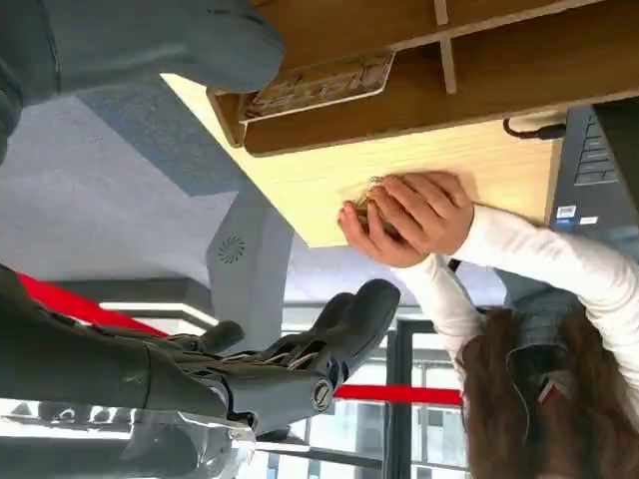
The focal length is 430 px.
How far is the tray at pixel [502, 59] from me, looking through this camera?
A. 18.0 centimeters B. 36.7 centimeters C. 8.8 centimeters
A
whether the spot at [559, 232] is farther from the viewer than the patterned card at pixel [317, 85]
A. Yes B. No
A
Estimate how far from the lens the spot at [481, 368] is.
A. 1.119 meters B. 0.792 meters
B
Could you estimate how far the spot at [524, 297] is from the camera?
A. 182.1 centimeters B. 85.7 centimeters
B
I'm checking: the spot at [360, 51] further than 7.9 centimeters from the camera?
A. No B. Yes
B
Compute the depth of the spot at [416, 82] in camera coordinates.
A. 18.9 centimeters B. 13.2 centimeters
A
